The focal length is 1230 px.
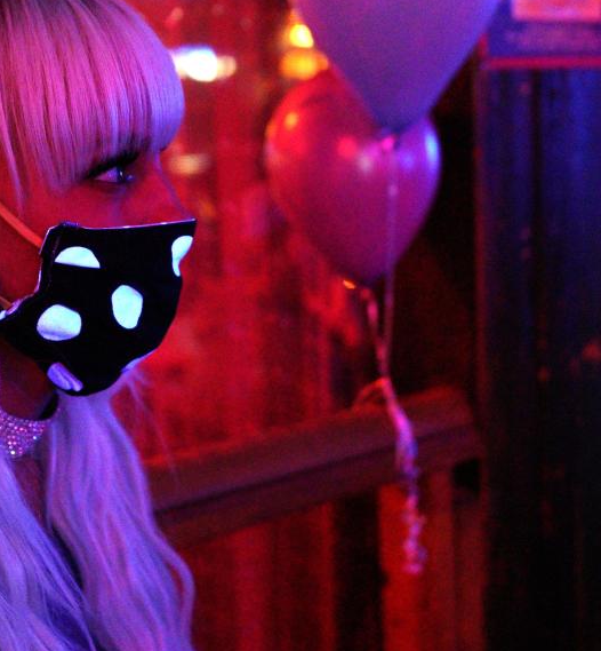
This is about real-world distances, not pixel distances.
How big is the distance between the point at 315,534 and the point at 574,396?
1.86 feet

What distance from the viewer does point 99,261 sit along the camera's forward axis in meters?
1.15

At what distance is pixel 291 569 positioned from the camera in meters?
2.42

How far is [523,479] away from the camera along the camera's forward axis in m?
2.35

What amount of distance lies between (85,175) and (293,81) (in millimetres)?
1409

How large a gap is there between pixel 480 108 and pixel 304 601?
998mm

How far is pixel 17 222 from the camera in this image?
109 centimetres

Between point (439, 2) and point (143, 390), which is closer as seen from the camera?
point (439, 2)

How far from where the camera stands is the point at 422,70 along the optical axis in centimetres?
184

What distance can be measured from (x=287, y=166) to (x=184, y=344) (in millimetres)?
485

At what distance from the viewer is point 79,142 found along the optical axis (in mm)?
1092

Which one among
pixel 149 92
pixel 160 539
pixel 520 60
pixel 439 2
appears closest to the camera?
pixel 149 92

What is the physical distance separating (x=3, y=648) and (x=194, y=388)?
4.49 feet

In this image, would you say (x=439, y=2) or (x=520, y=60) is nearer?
(x=439, y=2)

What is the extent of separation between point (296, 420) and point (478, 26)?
879 millimetres

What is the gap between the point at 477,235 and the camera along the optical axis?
2.25m

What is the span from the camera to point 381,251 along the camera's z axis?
2.03 meters

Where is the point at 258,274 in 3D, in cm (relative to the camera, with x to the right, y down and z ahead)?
(-8, -10, 240)

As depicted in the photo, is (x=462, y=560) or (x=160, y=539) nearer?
(x=160, y=539)

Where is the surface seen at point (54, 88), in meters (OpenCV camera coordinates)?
(-0.21, -0.20, 1.07)

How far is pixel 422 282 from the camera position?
2369mm

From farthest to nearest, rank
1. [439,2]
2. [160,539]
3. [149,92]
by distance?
[439,2]
[160,539]
[149,92]

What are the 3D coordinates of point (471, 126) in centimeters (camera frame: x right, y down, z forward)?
(30, -35, 223)
